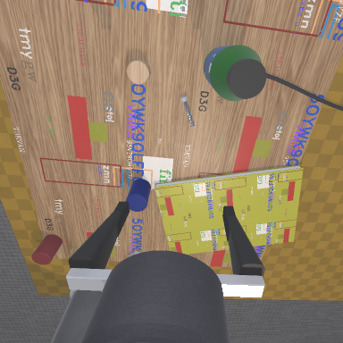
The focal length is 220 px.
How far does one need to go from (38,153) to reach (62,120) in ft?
0.24

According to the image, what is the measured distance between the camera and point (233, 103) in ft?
1.03

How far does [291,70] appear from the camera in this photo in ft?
0.94

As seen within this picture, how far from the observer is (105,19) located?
275mm

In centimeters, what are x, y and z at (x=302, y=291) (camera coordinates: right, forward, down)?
(32.1, 51.8, 29.5)

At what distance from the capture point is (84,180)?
1.271ft

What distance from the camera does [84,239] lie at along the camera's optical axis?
45.4 centimetres

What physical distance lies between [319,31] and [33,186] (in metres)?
0.48

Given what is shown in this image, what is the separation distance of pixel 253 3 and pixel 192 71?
104 mm

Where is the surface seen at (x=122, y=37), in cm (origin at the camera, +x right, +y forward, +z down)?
(-5.9, 28.3, -16.7)

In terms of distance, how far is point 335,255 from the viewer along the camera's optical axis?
45.5cm

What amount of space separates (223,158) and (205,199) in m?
0.08

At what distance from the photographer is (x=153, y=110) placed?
12.76 inches

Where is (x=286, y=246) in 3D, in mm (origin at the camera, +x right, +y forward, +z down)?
(242, 447, 159)

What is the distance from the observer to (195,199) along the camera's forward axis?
383 millimetres

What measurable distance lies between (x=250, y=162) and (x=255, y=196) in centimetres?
6.5

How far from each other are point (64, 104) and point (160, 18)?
0.569ft

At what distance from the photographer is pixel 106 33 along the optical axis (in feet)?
0.93
